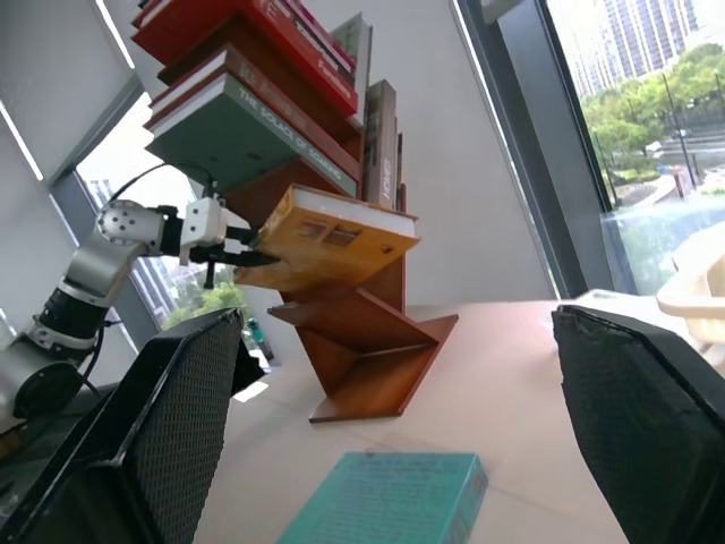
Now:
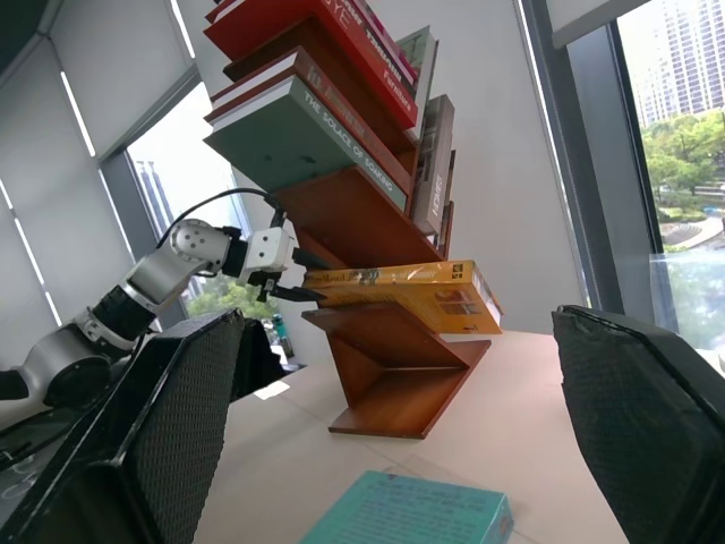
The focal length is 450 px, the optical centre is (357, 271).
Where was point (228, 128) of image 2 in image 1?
[168, 133]
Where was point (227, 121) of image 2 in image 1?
[166, 127]
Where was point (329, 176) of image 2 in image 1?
[276, 170]
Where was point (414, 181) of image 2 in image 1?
[362, 168]
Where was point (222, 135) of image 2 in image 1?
[163, 141]
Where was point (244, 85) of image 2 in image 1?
[178, 88]
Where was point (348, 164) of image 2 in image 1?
[293, 157]
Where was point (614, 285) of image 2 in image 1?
[569, 247]
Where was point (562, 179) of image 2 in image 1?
[509, 153]
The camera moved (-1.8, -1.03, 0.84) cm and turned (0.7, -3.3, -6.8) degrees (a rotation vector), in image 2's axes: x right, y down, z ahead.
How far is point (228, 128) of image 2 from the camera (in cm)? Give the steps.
Same point in image 1: (168, 133)
Lens distortion: small
Without the rotation = (168, 133) rotated by (-0.7, 3.3, 6.8) degrees = (215, 122)
Disparity in x = 215 - 228 = -13 px
Pixels from centre = 215 - 357 = -142 px
Depth = (focal length * move right - pixels from centre * move ahead) / disparity = (450 * (-1.8) - (-142) * 0.84) / (-13) = (-810 - (-119.28)) / (-13) = -690.72 / (-13) = 53.1 cm
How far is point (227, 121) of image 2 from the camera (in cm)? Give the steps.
Same point in image 1: (166, 127)
Lens distortion: small
Without the rotation = (166, 127) rotated by (-0.7, 3.3, 6.8) degrees = (214, 116)
Disparity in x = 214 - 227 = -13 px
Pixels from centre = 214 - 357 = -143 px
Depth = (focal length * move right - pixels from centre * move ahead) / disparity = (450 * (-1.8) - (-143) * 0.84) / (-13) = (-810 - (-120.12)) / (-13) = -689.88 / (-13) = 53.1 cm
